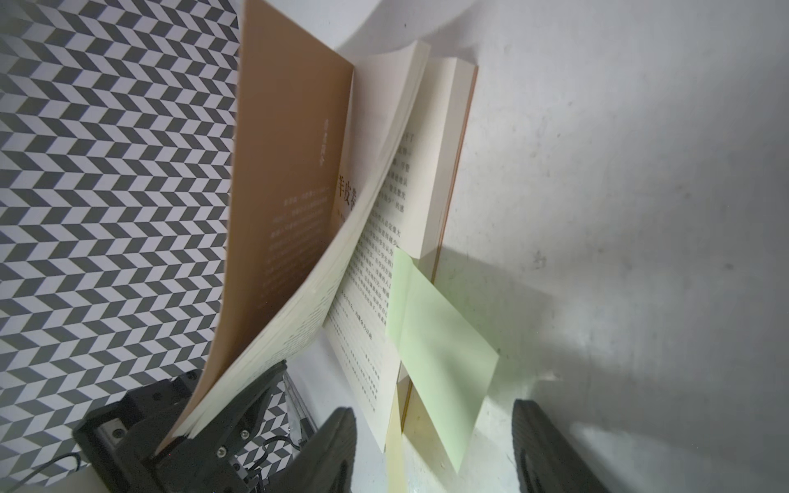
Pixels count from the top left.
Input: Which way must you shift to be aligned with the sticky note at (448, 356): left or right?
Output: Right.
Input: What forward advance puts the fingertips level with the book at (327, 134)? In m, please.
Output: 0.092 m.
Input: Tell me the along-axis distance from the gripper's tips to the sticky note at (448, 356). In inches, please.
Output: 0.9 in.
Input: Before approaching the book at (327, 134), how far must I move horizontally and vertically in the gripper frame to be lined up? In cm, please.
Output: Left 4.1 cm / up 7.5 cm.
